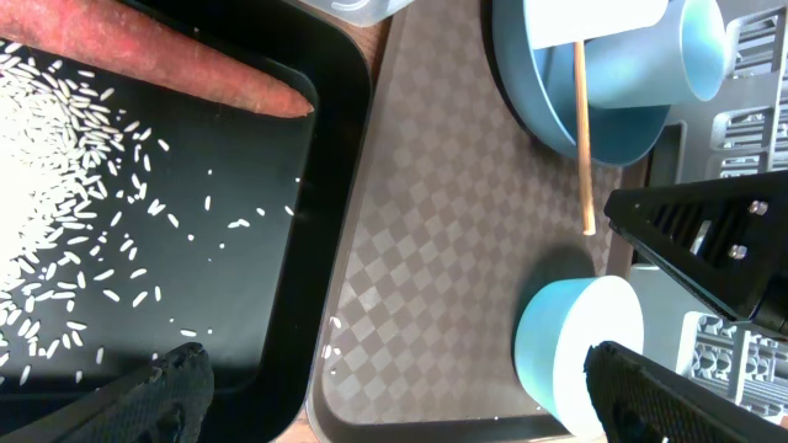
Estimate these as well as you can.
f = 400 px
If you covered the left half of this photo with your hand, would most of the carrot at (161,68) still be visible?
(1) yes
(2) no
2

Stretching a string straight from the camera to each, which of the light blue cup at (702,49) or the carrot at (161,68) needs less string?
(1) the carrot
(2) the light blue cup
1

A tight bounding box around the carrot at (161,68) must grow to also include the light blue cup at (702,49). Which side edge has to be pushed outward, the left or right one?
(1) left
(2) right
2

